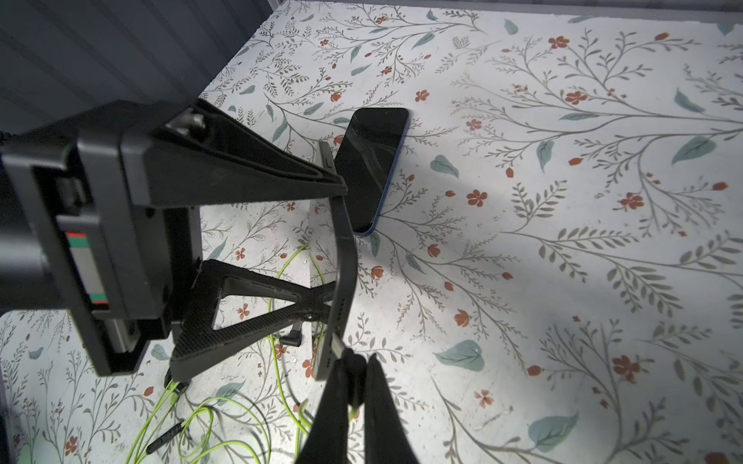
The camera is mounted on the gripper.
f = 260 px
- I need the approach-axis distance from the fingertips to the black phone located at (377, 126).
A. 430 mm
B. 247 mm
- B.
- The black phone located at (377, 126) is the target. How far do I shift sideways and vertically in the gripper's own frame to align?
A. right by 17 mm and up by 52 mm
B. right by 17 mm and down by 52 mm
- A.
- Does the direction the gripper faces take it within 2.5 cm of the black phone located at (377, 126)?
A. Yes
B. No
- B.
